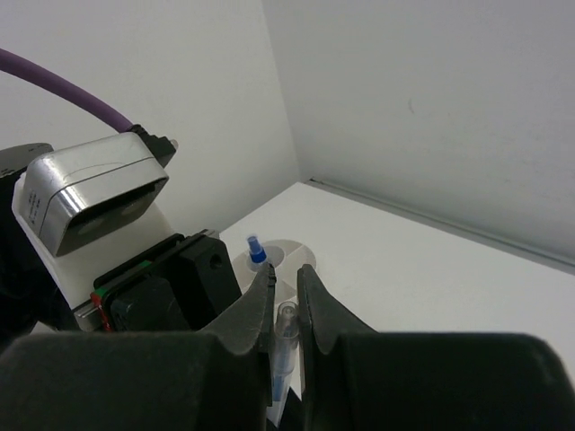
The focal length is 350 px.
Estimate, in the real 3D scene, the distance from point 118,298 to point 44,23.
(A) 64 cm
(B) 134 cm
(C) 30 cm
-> A
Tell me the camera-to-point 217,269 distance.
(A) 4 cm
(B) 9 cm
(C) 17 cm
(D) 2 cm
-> C
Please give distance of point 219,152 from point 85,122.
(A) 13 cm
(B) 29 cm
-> B
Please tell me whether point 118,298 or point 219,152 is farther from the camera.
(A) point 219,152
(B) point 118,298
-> A
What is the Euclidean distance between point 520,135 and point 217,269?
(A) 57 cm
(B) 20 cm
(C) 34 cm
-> A
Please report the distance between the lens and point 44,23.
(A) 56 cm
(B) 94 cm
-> A
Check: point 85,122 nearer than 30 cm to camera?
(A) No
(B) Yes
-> A
